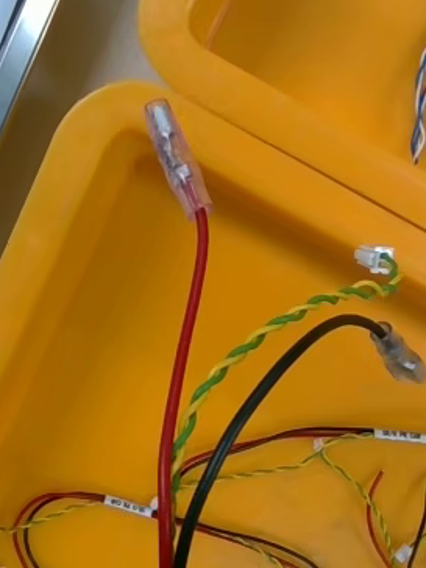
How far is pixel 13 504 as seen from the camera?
28.6 centimetres

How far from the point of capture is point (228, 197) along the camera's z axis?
10.46 inches

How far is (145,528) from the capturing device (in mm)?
289

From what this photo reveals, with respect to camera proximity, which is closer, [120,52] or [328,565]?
[120,52]

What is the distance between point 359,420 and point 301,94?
0.14 meters

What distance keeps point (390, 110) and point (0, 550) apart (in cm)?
27.1

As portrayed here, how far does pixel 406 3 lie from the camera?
0.839 ft

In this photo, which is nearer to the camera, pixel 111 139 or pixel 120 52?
pixel 111 139

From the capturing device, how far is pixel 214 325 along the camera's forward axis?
27.4 cm

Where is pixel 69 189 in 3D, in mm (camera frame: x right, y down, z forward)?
(-46, -30, 199)

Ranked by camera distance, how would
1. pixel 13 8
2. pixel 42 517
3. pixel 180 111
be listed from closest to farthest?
pixel 180 111 < pixel 13 8 < pixel 42 517

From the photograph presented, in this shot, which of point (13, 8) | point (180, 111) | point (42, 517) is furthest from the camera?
point (42, 517)

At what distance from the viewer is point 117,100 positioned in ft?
0.64

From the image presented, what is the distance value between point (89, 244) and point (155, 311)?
41 millimetres

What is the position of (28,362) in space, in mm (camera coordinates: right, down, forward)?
(-84, 36, 273)

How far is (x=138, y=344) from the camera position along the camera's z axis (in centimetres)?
27.5

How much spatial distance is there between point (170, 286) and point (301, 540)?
14.0 cm

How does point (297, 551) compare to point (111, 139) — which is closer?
point (111, 139)

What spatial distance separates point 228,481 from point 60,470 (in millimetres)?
81

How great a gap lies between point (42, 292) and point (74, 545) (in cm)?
15.1

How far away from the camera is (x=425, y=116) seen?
26.2 cm

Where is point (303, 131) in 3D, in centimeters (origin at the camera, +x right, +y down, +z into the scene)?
(2.8, -4.7, 20.0)

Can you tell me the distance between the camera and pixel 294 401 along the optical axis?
0.28 m
